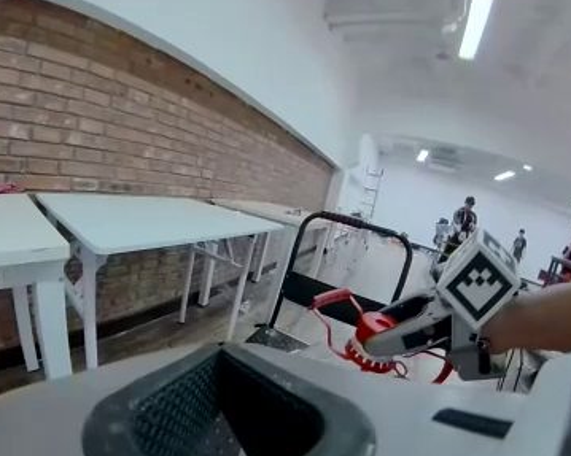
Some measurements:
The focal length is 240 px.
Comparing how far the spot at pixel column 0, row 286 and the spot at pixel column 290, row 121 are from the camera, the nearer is the spot at pixel column 0, row 286.
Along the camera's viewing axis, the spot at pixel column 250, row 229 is 0.812 m out.
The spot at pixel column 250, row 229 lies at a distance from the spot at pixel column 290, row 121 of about 1.365 m.
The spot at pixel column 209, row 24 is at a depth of 0.895 m.
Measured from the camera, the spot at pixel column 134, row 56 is 0.742 m away.
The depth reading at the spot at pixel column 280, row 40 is 1.472 m.
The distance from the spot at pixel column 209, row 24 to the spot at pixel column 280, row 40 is 0.751 m.
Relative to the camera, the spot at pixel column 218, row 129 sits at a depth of 1.342 m.
